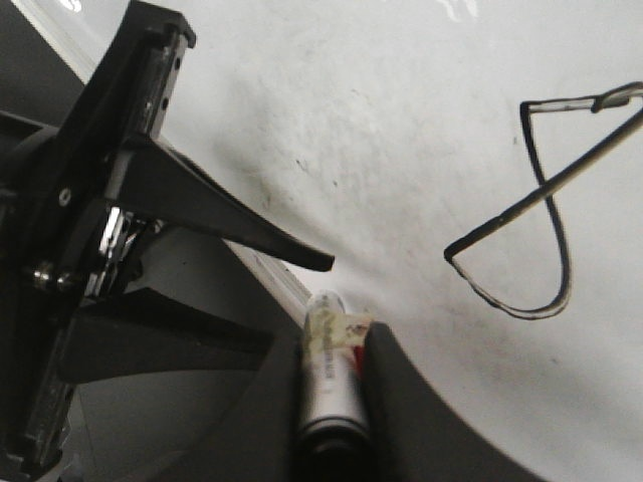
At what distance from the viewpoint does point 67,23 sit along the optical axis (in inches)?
15.81

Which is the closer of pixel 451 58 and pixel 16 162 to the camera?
pixel 16 162

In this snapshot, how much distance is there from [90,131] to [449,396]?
0.179m

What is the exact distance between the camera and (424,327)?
221mm

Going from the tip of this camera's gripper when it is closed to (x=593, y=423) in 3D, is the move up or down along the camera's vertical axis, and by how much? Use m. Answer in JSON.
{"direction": "down", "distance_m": 0.038}

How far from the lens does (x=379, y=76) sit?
20.9 centimetres

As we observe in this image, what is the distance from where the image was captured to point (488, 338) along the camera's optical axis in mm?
200

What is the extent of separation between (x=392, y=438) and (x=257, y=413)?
0.85 inches

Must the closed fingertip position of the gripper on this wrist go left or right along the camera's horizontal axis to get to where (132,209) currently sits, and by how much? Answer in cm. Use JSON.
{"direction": "left", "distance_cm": 6.3}

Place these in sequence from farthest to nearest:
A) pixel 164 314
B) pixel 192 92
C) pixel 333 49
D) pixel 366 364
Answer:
1. pixel 192 92
2. pixel 333 49
3. pixel 164 314
4. pixel 366 364

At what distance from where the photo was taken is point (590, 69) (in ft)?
0.512

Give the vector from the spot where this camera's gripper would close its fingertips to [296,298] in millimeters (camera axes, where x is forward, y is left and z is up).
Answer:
(155, 16, -6)

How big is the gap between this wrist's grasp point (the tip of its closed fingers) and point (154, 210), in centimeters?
7.9

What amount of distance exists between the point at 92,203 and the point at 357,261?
0.122 metres

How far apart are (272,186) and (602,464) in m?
0.192

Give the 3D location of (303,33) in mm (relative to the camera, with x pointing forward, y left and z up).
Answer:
(232, 10, 93)

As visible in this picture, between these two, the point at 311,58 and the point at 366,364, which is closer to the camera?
the point at 366,364

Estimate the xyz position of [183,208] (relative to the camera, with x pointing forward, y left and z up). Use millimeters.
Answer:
(159, 46, 7)

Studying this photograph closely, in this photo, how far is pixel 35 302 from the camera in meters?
0.156

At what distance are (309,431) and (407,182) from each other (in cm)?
14.6

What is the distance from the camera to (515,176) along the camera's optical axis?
0.179m

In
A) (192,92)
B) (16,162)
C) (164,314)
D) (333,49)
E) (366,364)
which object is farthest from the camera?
(192,92)

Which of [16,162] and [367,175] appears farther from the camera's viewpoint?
[367,175]

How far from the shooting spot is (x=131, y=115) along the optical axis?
16.7cm

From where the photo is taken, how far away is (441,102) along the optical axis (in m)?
0.192

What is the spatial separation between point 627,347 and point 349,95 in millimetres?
146

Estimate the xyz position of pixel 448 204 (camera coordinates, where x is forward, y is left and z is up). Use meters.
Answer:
(0.199, -0.050, 0.011)
